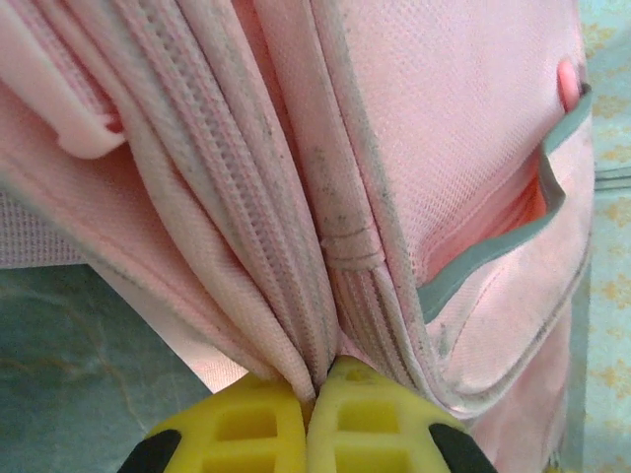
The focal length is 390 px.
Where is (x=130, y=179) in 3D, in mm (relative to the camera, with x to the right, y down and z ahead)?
(-34, -11, 73)

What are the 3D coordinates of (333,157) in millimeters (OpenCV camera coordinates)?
(5, -16, 77)

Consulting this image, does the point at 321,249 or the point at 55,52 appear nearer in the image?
the point at 55,52

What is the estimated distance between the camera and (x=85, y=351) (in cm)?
11.3

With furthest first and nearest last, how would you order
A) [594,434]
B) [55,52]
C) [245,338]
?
[594,434], [245,338], [55,52]

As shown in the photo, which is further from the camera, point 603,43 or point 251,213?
point 603,43

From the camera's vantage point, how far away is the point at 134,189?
7.4 centimetres

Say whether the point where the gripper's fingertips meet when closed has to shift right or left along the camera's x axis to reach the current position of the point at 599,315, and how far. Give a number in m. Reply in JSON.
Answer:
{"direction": "right", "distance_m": 0.492}

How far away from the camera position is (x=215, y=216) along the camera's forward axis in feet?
0.222

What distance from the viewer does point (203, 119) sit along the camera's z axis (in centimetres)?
6.1

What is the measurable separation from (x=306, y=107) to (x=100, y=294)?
3.41 inches

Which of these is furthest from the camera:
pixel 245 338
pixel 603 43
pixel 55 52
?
pixel 603 43

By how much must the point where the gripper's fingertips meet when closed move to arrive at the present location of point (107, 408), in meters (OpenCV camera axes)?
(-0.063, 0.018, 0.024)

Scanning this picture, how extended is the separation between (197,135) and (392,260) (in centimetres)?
4.8

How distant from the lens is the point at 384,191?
8.0cm

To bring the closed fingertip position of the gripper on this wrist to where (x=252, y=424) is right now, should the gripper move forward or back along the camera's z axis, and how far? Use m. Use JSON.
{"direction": "back", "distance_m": 0.021}

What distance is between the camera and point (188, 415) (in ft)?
0.222

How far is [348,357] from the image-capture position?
0.293 feet

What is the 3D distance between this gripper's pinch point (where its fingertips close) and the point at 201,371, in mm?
58

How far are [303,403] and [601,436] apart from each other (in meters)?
0.756

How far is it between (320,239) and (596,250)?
0.792m

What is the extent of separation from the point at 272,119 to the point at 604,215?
2.723 feet

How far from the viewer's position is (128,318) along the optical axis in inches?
4.82

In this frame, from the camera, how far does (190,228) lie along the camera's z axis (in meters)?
0.068

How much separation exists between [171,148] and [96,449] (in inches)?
4.07

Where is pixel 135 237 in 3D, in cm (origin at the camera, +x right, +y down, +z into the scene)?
(-3.4, 0.0, 7.4)

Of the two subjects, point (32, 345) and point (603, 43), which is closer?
point (32, 345)
